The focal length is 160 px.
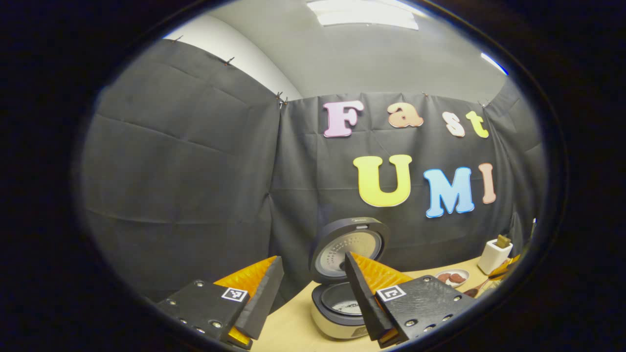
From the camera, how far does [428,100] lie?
887mm

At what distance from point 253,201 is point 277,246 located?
376 millimetres

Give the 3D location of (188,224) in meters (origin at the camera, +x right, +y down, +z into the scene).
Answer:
(-0.558, 0.240, 0.506)

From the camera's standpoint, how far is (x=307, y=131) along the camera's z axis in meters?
1.13

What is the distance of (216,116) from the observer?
0.71 meters

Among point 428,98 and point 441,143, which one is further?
point 428,98

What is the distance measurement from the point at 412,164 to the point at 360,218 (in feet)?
2.22

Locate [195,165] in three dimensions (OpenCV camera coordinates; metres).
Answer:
(-0.558, -0.065, 0.593)

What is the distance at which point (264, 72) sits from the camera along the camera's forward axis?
1.83 metres

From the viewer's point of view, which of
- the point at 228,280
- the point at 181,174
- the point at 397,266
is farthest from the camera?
the point at 397,266

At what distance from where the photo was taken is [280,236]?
93.0 cm

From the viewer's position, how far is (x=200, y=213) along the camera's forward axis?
581 mm

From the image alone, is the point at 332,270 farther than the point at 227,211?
No

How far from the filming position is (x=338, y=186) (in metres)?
0.92

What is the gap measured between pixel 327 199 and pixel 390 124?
2.376 ft

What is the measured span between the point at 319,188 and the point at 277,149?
480mm

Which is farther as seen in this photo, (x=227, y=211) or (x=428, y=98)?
(x=428, y=98)

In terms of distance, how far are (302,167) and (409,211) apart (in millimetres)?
740

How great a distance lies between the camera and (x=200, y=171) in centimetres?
61.7

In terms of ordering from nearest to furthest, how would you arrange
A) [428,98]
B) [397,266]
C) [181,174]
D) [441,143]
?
[181,174] → [397,266] → [441,143] → [428,98]

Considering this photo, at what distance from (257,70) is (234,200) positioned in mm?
2133

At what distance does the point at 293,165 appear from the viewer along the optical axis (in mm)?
1058

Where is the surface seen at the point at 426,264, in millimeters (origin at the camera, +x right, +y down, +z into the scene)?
(686, 599, 611)
